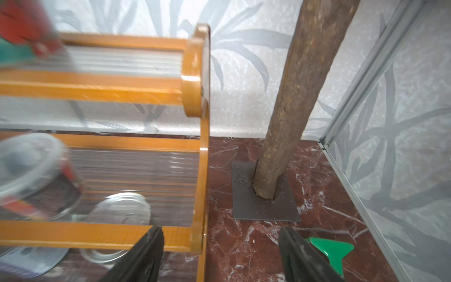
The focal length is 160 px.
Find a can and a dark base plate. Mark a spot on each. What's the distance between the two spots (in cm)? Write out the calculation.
Can: at (41, 187), depth ~ 14.1 cm
Dark base plate: at (252, 208), depth ~ 34.8 cm
Offset in the image plane ~ 25.0 cm
Depth offset = 34.8 - 14.1 = 20.7 cm
Total distance = sqrt(offset in the image plane**2 + depth offset**2) = sqrt(25.0**2 + 20.7**2) = 32.5 cm
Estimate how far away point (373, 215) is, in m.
0.395
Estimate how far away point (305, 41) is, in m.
0.182
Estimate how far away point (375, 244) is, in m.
0.313
